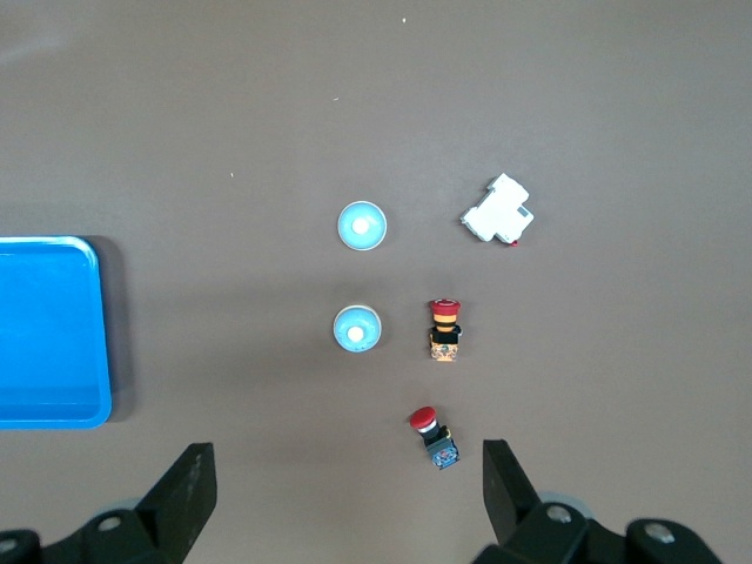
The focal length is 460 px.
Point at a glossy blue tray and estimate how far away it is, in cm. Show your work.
Location: (53, 347)
Edge pixels: (55, 237), (55, 428)
Span in pixels = 428 − 237 = 191 px
Physical span ≈ 26.1 cm
Depth = focal length × physical span / span in pixels = 460 × 26.1 / 191 = 62.9 cm
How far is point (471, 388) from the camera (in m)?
0.622
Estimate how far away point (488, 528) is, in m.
0.649
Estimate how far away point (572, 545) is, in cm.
9.4
